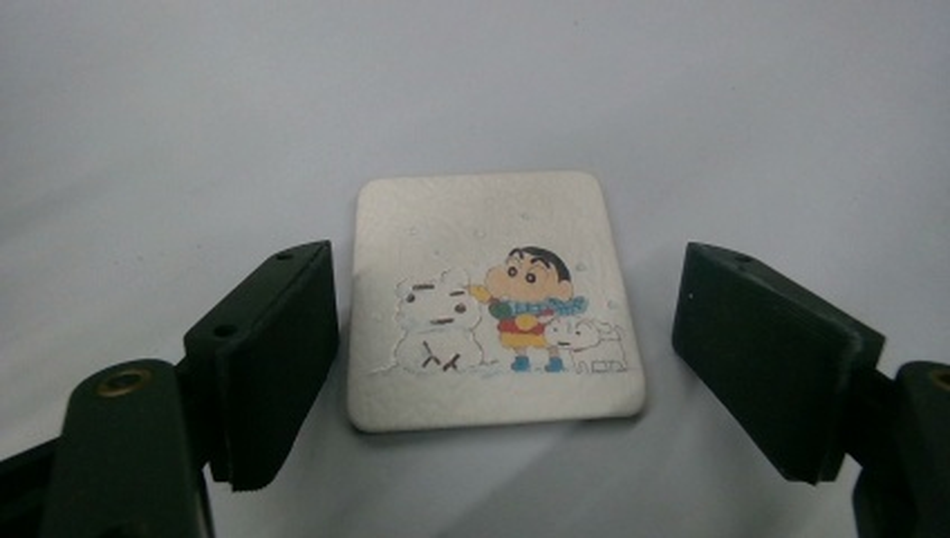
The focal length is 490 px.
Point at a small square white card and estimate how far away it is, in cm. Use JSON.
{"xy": [494, 341], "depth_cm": 9.6}
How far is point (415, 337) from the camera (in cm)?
9.6
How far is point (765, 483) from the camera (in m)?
0.090
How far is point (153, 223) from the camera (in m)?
0.114
